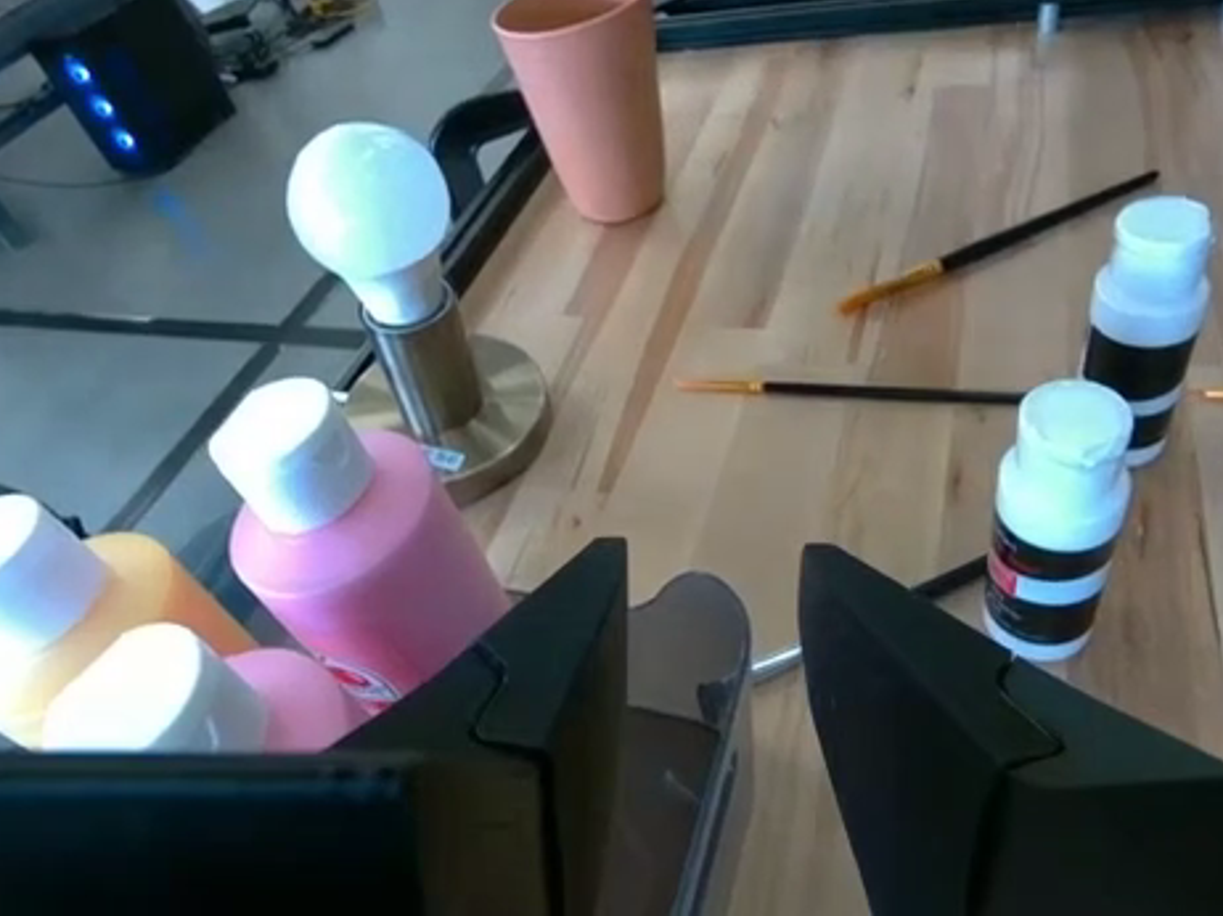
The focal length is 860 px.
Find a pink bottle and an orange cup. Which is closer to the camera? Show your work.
Pink bottle: at (356, 557), depth: about 18.3 cm
Orange cup: at (610, 123), depth: about 46.6 cm
Depths: 18.3 < 46.6
Answer: pink bottle
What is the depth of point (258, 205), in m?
2.684
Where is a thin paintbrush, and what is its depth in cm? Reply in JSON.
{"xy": [996, 242], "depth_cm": 42.1}
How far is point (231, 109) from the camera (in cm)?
332.3
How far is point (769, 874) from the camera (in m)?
0.251
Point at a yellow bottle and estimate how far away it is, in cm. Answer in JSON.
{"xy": [43, 594], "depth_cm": 17.4}
